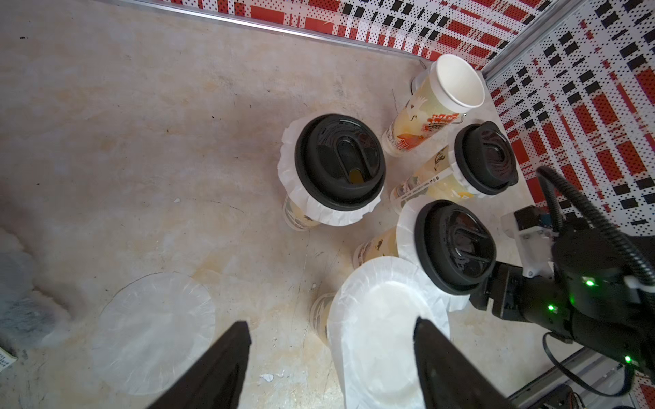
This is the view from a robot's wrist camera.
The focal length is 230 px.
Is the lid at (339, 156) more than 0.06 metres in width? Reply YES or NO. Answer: YES.
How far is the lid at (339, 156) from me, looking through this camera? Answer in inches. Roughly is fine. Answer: 8 inches.
